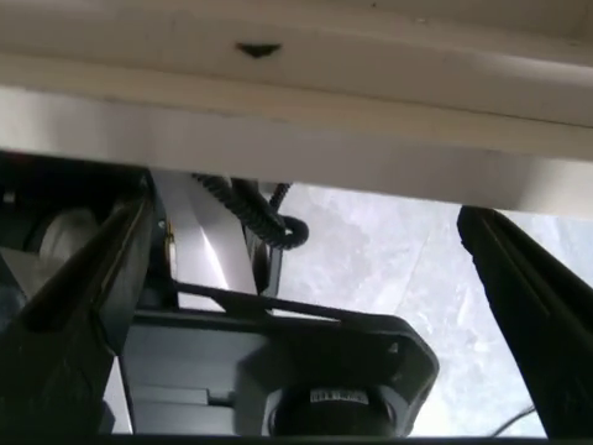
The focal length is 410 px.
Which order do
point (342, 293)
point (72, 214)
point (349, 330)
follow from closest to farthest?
point (349, 330)
point (72, 214)
point (342, 293)

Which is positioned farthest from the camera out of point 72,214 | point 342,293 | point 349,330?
point 342,293

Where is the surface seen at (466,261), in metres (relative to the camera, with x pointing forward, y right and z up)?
(0.853, 0.351, -0.081)

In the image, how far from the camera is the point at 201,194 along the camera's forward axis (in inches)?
18.49

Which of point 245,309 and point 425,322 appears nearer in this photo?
point 245,309

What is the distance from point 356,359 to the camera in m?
0.280

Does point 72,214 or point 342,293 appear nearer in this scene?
point 72,214

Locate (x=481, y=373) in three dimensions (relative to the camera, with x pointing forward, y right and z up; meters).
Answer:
(1.088, 0.487, -0.402)

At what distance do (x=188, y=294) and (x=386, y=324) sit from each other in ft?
0.486

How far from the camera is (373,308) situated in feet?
3.058

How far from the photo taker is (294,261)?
0.853 metres

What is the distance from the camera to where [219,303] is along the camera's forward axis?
0.290m

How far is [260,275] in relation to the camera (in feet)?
1.955

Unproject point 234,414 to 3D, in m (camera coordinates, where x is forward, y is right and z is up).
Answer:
(0.310, -0.049, -0.149)

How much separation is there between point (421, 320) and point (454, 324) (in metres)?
0.079

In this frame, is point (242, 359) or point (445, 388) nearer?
point (242, 359)

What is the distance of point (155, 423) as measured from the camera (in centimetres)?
31.8

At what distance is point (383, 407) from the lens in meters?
0.283

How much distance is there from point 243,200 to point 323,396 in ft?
0.874

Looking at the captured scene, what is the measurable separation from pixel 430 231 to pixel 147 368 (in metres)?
0.653

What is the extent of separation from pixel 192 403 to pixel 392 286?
652 mm

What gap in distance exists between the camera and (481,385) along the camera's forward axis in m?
1.122

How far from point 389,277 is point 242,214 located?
19.25 inches
